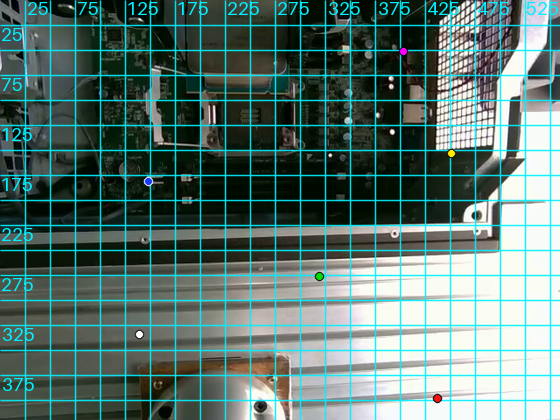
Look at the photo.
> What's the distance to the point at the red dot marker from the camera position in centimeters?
It's 39.4 centimeters away.
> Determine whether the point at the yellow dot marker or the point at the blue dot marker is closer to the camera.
The point at the yellow dot marker.
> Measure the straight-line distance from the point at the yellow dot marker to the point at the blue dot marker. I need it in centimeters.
Around 26.6 centimeters.
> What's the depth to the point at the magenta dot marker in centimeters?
Its depth is about 32.5 centimeters.
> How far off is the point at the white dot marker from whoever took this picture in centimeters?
Approximately 36.1 centimeters.
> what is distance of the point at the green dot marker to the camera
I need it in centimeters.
Looks like 36.9 centimeters.
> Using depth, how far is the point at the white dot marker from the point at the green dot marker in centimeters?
Around 19.8 centimeters, point to point.
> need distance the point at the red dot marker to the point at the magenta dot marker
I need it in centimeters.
Around 37.7 centimeters.
